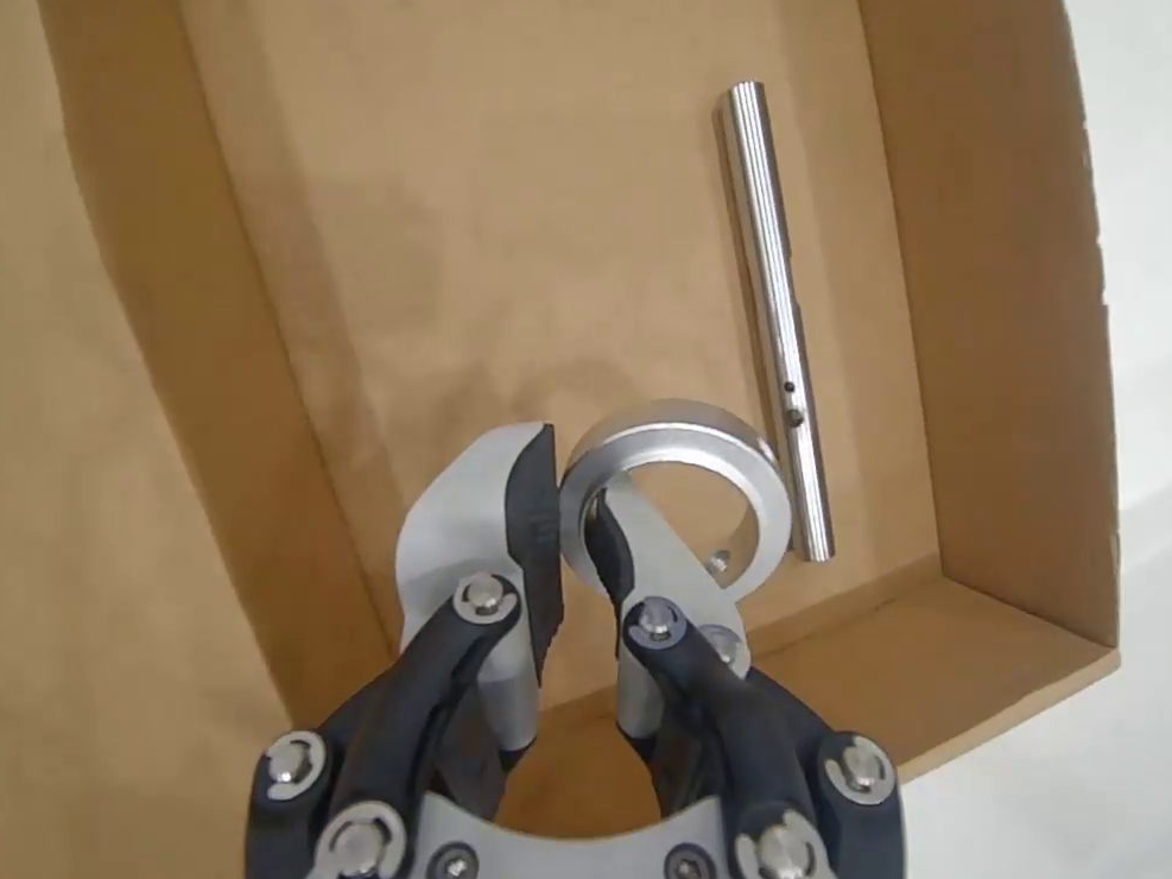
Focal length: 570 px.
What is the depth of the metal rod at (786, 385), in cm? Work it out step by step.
Actual span: about 16.3 cm
Opposite edges: (739, 83), (814, 561)
Span in the image = sqrt((814 - 739)^2 + (561 - 83)^2) = 484 px
Depth = focal length * actual span / span in the image = 570 * 16.3 / 484 = 19.2 cm
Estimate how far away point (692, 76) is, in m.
0.18
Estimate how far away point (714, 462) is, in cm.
12.5
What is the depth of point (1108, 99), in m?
0.21
